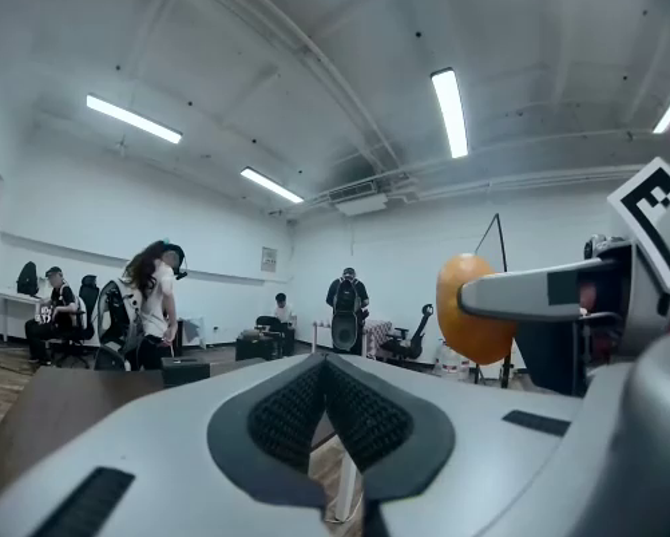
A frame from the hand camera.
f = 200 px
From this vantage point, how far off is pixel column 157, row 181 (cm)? 271.5 cm or so.
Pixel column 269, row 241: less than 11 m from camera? Yes.
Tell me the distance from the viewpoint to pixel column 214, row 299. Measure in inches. Maybe 147.0 in.
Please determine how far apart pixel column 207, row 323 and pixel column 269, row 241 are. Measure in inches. Estimated: 93.1 in.
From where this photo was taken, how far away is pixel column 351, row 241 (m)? I'd say 4.481 m.
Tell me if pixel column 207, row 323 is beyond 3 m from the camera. Yes.
